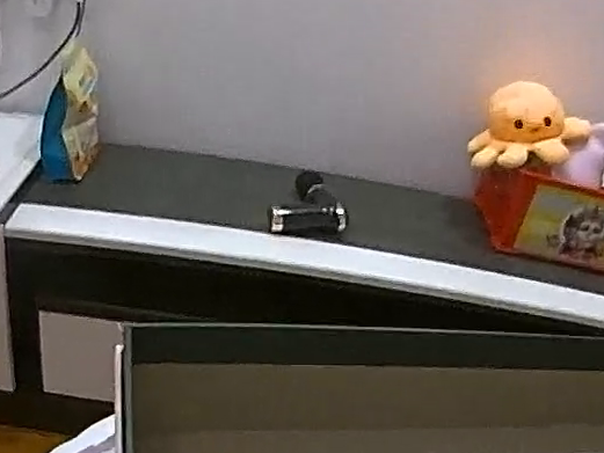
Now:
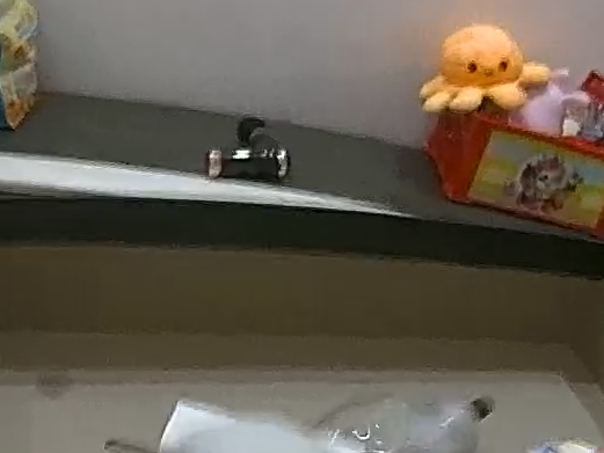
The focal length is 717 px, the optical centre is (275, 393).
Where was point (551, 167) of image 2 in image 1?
[592, 218]
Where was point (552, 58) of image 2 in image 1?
[591, 110]
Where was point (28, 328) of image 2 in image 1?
[216, 430]
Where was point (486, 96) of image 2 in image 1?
[531, 152]
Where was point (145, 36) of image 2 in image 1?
[202, 90]
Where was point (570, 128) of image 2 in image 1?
out of view
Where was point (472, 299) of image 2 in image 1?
[566, 396]
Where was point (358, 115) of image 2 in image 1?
[407, 166]
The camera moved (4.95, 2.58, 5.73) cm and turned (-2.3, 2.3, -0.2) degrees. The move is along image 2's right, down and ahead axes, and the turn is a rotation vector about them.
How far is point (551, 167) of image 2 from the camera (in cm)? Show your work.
Same point in image 1: (592, 218)
Lens distortion: too large to triangulate
Depth by eye: about 108.8 cm
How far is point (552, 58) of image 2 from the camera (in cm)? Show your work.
Same point in image 1: (591, 110)
Lens distortion: too large to triangulate
Depth by eye: about 116.0 cm
